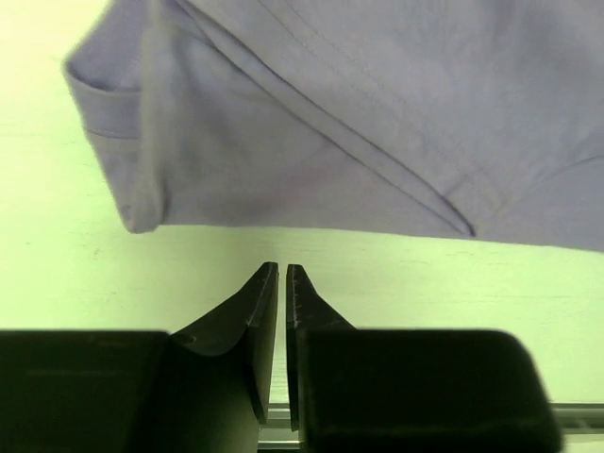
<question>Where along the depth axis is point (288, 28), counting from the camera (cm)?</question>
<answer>Approximately 13.7 cm</answer>
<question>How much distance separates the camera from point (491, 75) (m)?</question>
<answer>Approximately 0.147 m</answer>
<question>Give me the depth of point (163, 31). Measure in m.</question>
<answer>Approximately 0.138 m</answer>
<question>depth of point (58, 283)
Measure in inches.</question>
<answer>Approximately 7.6 in</answer>
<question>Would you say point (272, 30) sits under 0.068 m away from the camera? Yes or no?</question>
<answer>No</answer>
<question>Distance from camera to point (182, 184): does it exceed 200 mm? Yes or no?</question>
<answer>No</answer>
